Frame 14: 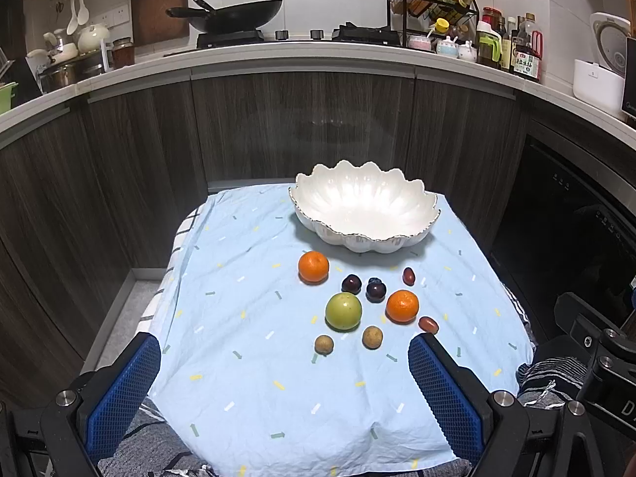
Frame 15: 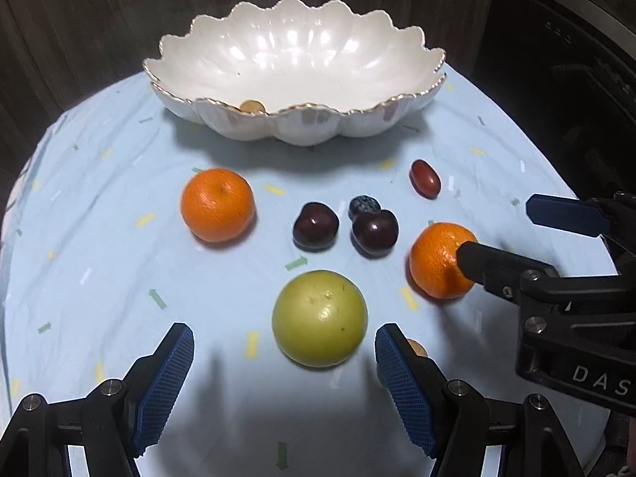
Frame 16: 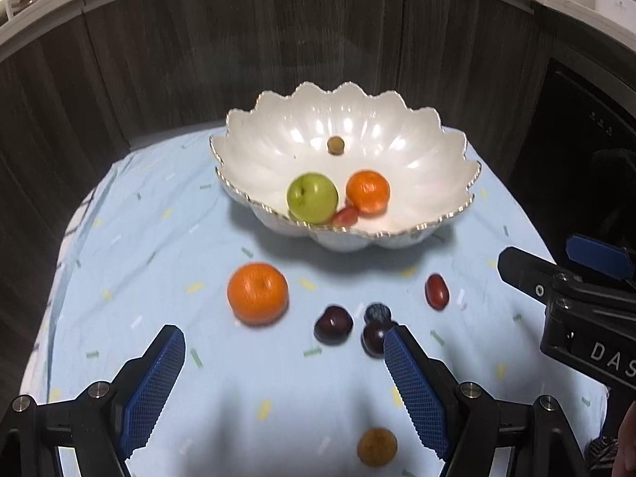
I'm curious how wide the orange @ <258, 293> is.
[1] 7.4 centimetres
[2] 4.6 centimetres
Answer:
2
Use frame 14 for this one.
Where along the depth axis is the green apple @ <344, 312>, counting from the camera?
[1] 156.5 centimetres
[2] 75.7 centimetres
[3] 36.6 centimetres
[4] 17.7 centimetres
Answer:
3
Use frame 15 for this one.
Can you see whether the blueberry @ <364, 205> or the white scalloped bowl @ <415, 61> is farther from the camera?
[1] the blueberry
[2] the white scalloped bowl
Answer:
2
